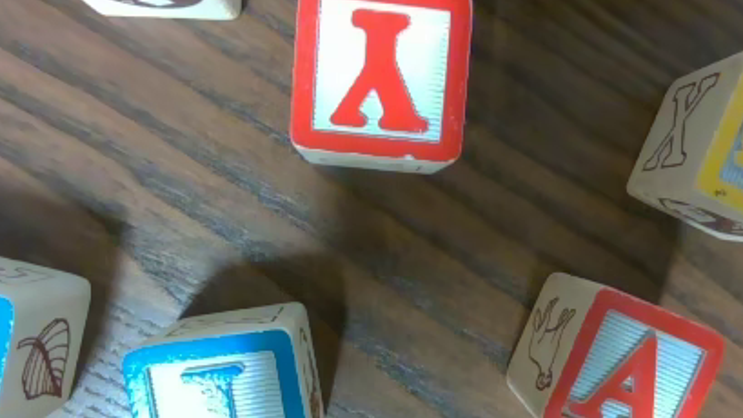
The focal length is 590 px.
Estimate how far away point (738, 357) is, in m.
0.149
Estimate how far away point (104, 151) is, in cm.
12.6
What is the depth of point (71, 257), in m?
0.128
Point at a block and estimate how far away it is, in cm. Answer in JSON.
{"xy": [382, 28], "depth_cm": 10.1}
